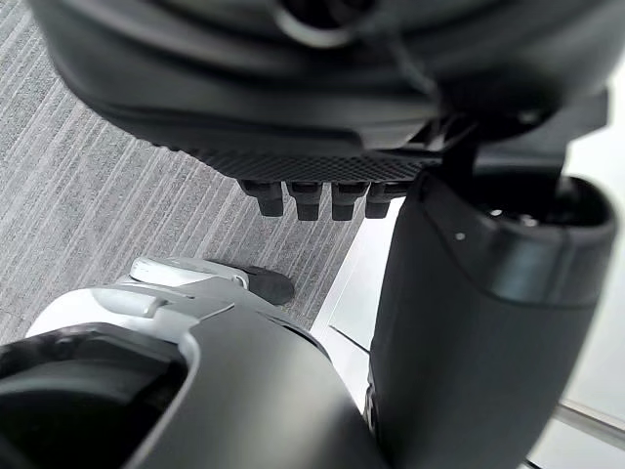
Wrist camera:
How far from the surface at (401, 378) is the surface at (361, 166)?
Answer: 5.0 centimetres
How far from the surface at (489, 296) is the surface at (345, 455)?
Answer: 5.0 centimetres
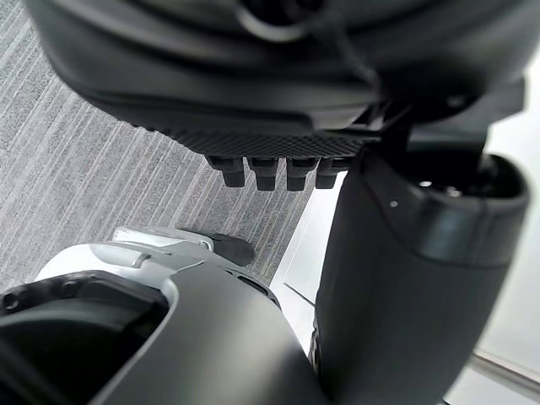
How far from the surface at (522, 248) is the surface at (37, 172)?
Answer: 78.2 centimetres
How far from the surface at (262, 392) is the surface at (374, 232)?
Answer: 4.8 centimetres
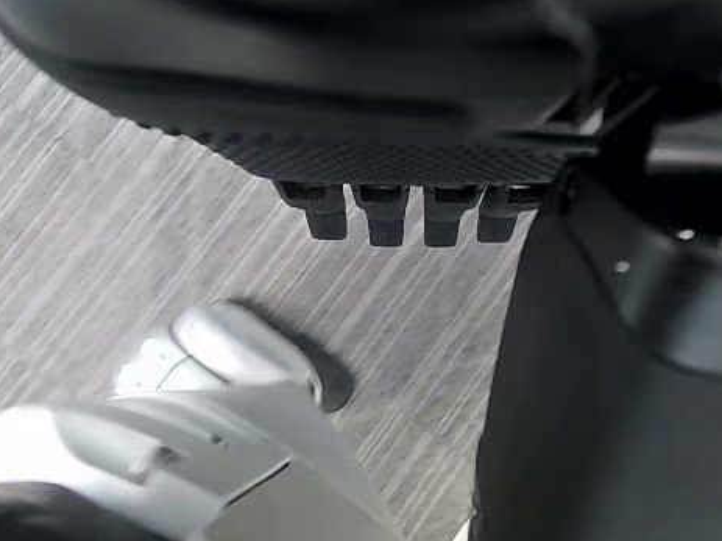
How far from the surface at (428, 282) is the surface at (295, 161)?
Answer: 53.3 centimetres
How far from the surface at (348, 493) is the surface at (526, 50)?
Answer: 9.3 centimetres
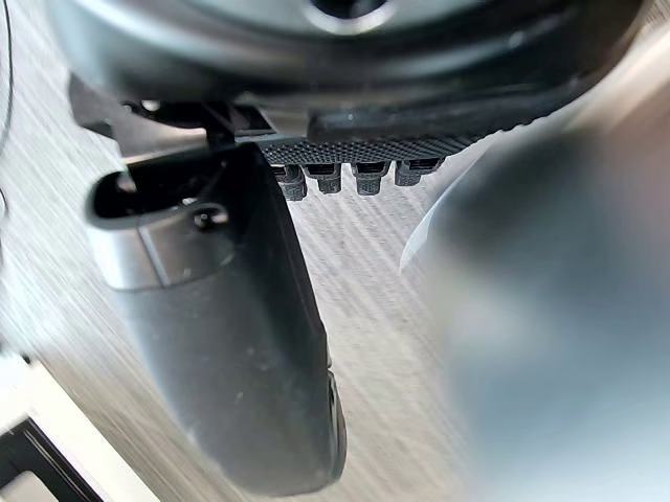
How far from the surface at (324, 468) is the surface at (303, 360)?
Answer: 3.2 centimetres
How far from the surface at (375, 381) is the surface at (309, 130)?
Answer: 77.5 centimetres
